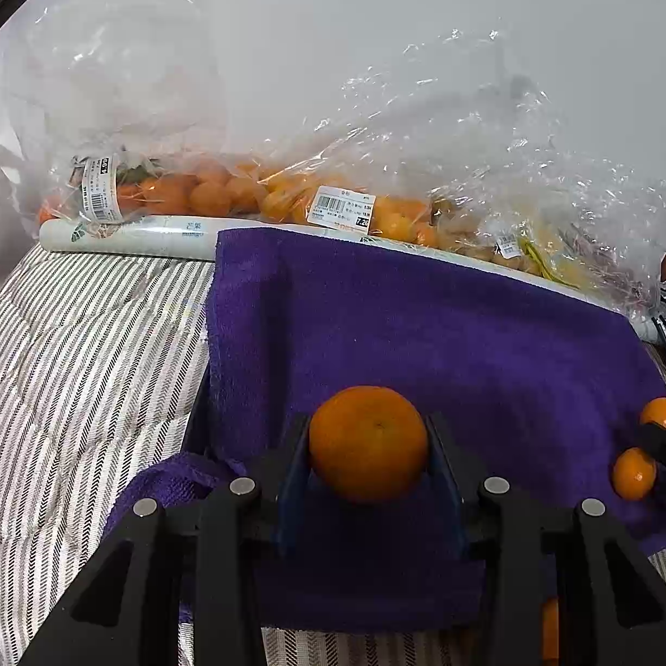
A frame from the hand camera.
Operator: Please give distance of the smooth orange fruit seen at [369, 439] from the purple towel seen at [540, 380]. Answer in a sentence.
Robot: As the crow flies, the smooth orange fruit seen at [369, 439] to the purple towel seen at [540, 380] is 16.7 centimetres.
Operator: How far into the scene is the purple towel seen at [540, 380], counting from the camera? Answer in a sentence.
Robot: The purple towel seen at [540, 380] lies at roughly 21.2 centimetres from the camera.
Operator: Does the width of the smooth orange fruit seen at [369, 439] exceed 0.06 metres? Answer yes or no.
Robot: no
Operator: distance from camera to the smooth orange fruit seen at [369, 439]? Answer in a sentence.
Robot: The camera is separated from the smooth orange fruit seen at [369, 439] by 9.7 centimetres.
